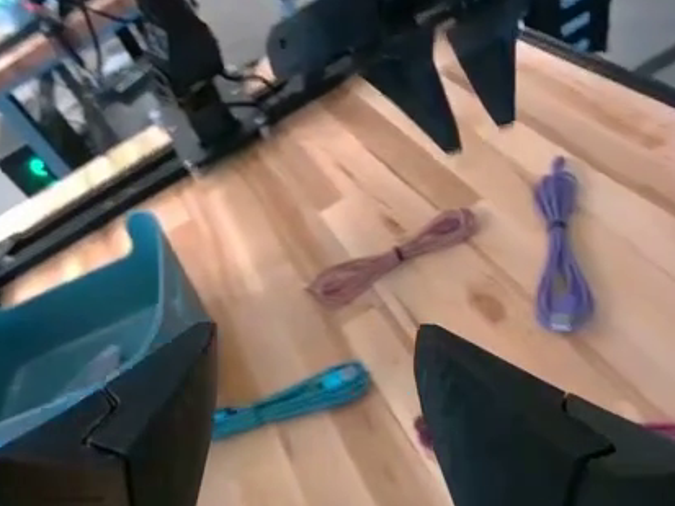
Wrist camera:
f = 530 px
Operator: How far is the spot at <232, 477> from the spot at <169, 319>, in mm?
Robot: 135
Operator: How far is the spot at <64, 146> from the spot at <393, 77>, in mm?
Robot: 1781
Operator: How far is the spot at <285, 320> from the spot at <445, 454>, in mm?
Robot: 407
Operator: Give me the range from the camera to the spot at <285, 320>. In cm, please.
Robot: 49.4
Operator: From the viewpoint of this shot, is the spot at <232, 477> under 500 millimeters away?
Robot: yes
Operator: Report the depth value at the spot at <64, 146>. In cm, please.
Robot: 176.7
